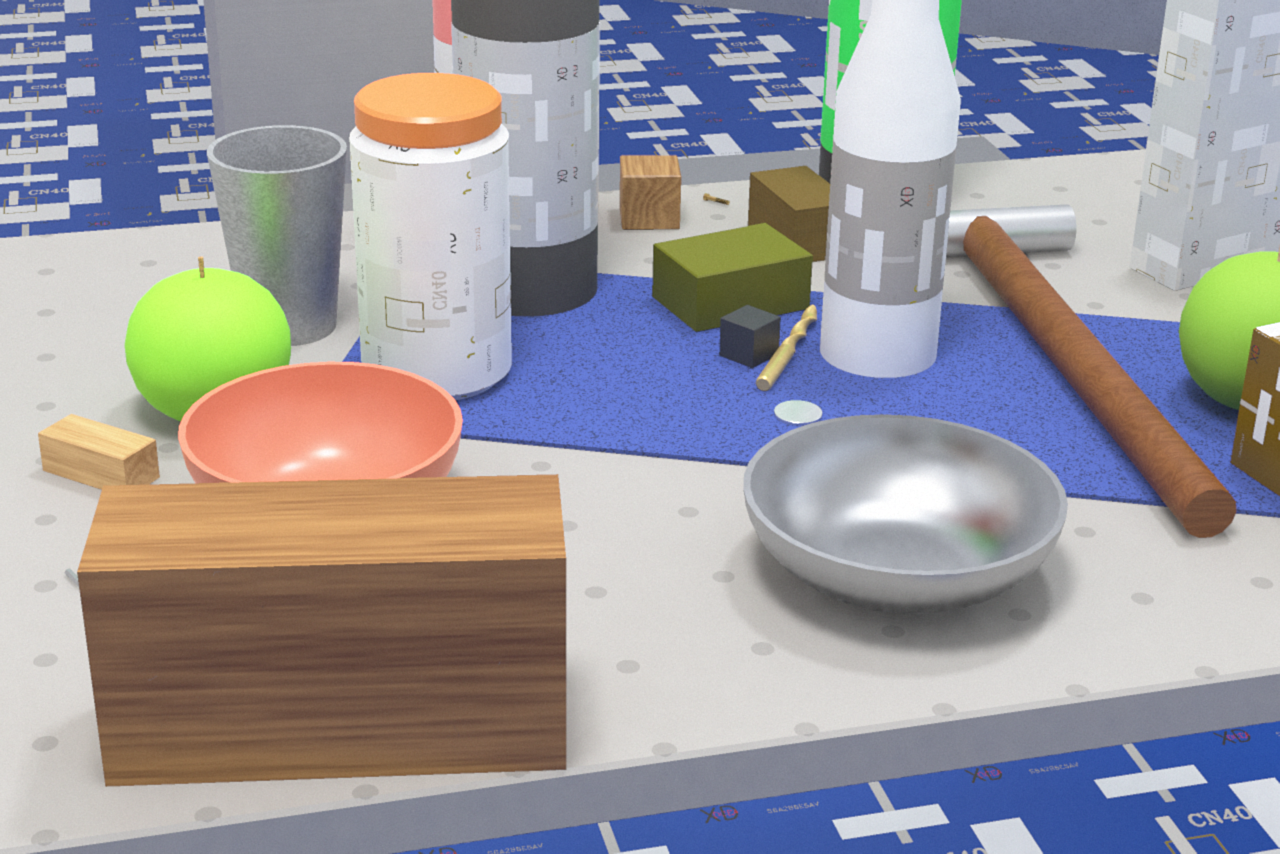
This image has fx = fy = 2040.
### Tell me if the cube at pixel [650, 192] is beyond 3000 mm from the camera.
Nope

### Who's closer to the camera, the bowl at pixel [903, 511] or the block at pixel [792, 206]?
The bowl

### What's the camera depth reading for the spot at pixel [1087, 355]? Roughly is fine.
Approx. 1005 mm

